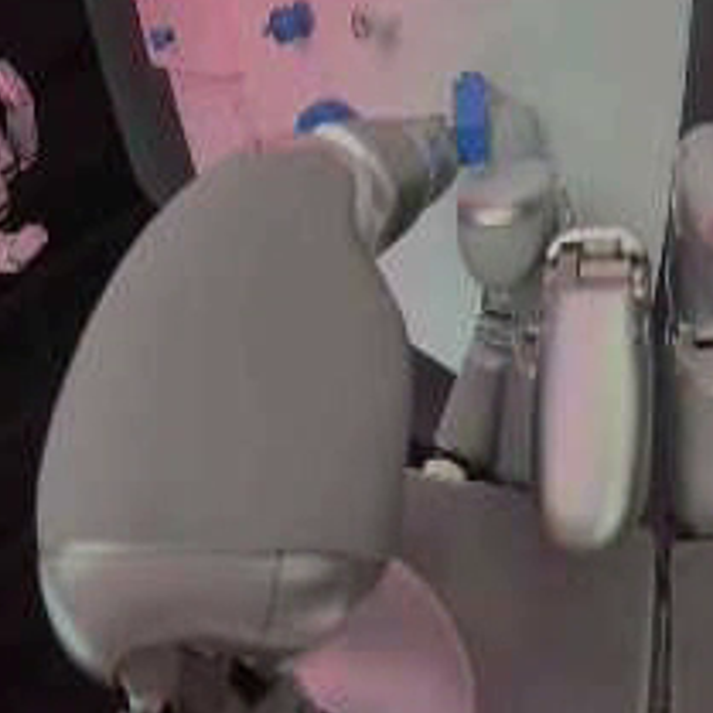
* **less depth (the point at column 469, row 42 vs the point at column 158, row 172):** The point at column 469, row 42.
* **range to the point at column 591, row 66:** 10.1 centimetres.
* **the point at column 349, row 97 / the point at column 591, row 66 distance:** 11.1 centimetres.
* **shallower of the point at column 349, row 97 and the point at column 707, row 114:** The point at column 707, row 114.
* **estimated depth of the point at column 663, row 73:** 8.8 centimetres.
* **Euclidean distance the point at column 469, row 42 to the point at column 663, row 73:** 6.2 centimetres.
